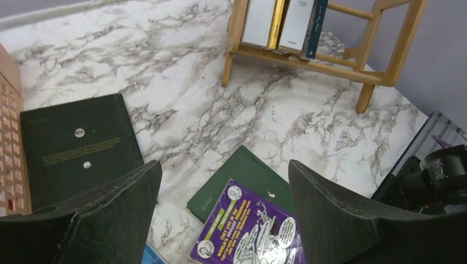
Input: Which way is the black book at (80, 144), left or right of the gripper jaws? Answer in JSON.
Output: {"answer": "left"}
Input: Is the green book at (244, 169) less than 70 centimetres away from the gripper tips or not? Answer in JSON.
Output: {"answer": true}
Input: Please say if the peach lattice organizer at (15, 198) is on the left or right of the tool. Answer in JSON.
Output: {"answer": "left"}
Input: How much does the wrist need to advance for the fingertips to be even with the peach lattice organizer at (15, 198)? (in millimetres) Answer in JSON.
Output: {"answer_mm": 52}
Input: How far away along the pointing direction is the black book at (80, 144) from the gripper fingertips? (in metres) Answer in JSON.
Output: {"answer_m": 0.148}
